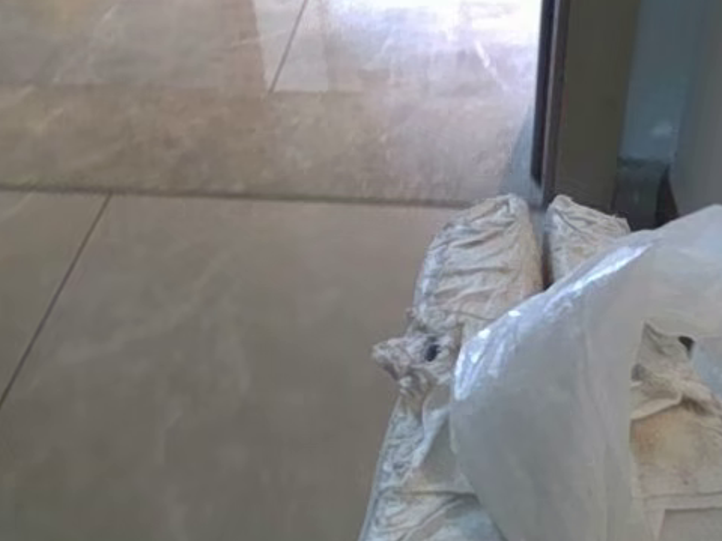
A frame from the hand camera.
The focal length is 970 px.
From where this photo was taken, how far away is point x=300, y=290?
approximately 111.3 cm
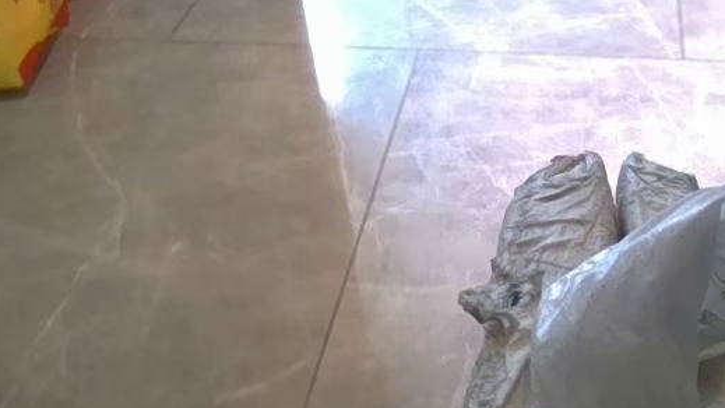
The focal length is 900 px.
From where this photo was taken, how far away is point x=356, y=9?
approximately 156.3 cm
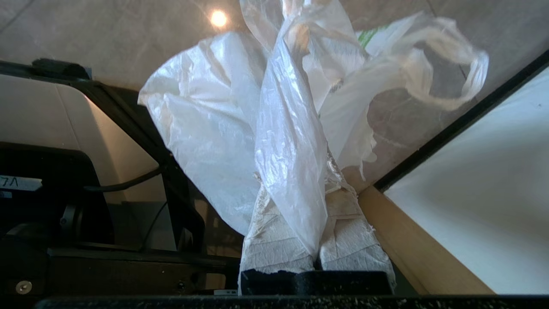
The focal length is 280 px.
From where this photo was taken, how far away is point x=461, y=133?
approximately 74.7 cm
